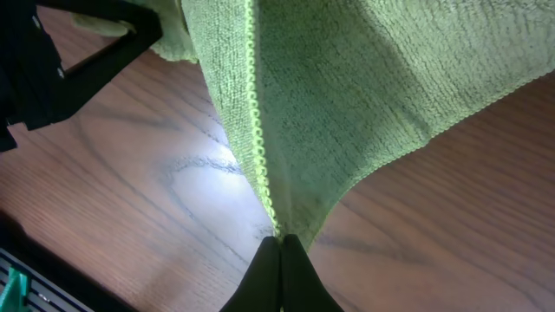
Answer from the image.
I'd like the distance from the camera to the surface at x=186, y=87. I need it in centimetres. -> Looks like 19.8 centimetres.
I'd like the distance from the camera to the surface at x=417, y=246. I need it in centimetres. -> Looks like 18.0 centimetres.
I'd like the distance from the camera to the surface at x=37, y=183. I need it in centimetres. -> Looks like 27.1 centimetres.
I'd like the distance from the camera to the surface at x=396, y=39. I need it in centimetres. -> Looks like 14.6 centimetres.
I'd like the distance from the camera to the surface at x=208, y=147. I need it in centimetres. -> Looks like 20.5 centimetres.
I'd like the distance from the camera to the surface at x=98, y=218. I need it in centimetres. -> Looks like 25.9 centimetres.
